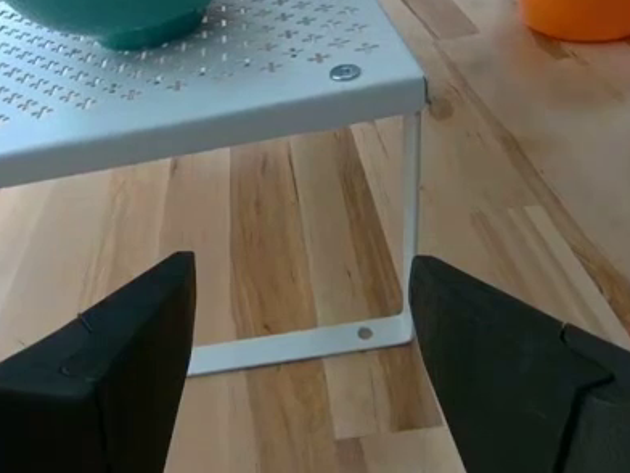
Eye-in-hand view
Question: Looking down from my wrist, is the bowl at (592, 2) off to my left? (yes/no)
Answer: No

Question: After a 10 centimetres push forward along its pointing axis, is the end effector still shy of the bowl at (592, 2)? (yes/no)
Answer: Yes

